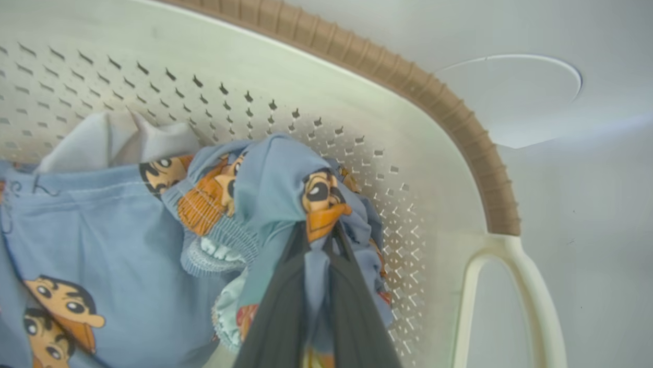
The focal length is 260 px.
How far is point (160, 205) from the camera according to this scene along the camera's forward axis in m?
0.12

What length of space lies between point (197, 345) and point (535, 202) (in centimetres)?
33.9

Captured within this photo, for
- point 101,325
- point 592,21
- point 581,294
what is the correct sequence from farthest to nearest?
point 581,294, point 101,325, point 592,21

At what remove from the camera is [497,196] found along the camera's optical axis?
0.322ft

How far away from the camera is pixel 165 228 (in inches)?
5.01

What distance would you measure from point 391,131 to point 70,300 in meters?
0.17

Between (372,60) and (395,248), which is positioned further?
(395,248)

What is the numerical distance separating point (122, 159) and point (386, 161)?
0.466 ft

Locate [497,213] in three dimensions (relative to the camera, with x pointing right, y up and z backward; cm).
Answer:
(6.7, -1.2, -9.9)

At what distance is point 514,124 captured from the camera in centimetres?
22.2

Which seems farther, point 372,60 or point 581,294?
point 581,294

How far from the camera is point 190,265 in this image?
4.84 inches

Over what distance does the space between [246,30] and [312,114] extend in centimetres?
4.6

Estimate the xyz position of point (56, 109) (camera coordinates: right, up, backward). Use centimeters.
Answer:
(-14.8, 4.0, -12.9)

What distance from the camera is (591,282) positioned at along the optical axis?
0.28 meters

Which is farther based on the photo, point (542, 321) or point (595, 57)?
point (595, 57)

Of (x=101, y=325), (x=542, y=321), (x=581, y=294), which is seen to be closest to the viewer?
(x=542, y=321)

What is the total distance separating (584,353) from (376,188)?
326 mm

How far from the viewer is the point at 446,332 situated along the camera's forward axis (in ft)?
0.39

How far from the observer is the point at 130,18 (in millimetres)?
86

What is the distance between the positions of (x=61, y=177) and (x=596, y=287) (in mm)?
478

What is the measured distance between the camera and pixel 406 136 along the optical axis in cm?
11.4

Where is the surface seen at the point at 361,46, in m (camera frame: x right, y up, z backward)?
(0.012, 0.046, -0.084)
